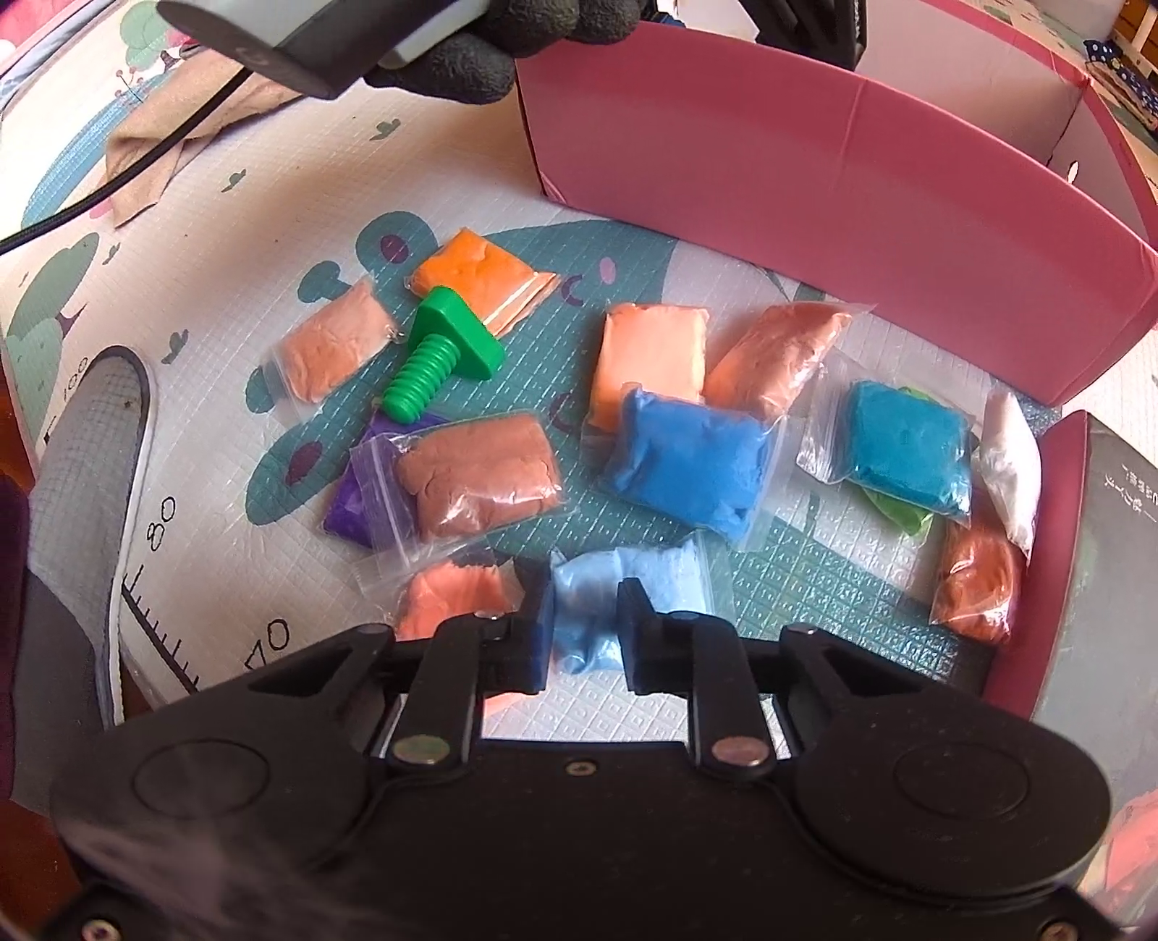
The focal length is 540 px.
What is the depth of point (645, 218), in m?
0.232
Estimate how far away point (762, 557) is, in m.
0.184
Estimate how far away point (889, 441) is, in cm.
16.3
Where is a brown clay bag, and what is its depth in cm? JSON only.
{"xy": [478, 478], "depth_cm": 18.0}
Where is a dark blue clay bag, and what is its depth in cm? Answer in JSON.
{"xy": [691, 462], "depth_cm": 17.0}
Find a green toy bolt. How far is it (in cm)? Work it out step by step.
Position in the image: (442, 354)
Opposite edges: (380, 402), (479, 319)
Size in pixels = √((479 − 380)² + (402 − 319)²) = 129 px
True size ≈ 4.9 cm
Depth = focal length × true size ÷ size in pixels = 540 × 4.9 ÷ 129 = 20.5 cm
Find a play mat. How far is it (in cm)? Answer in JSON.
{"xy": [216, 238], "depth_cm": 28.6}
